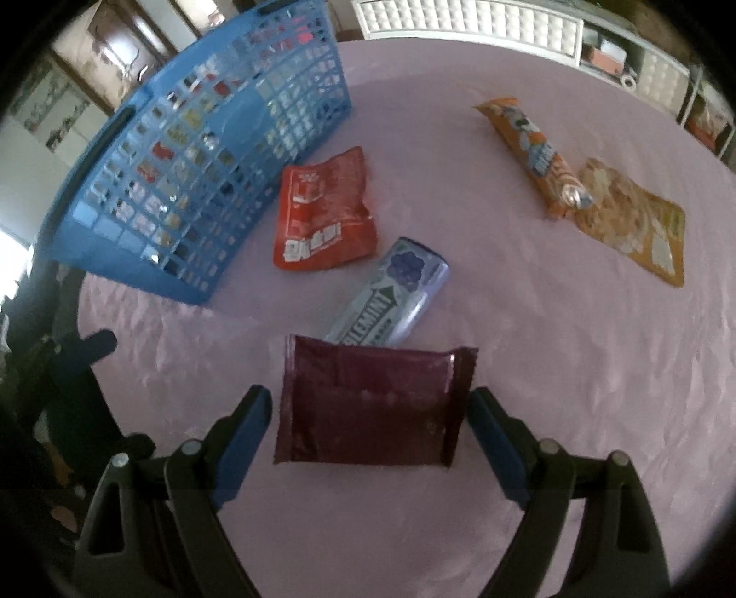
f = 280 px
[INFO] depth to the spot at pixel (439, 172) (cm): 14.0
[INFO] the spot at pixel (570, 280) / the spot at pixel (168, 358) distance (cm): 23.1
[INFO] how much farther the spot at pixel (269, 315) is than the spot at pixel (570, 280) (cm): 3.3
[INFO] depth order the spot at pixel (196, 345) vs the spot at pixel (441, 306) - farther: spot at pixel (196, 345)
[INFO] distance from camera to the spot at pixel (168, 358) (cm): 14.8
[INFO] Euclidean the spot at pixel (269, 315)–the spot at pixel (439, 172) (cm): 11.9
[INFO] the spot at pixel (381, 538) camera range (cm): 8.9
[INFO] d(the spot at pixel (381, 538), the spot at pixel (196, 345)) (cm): 14.2
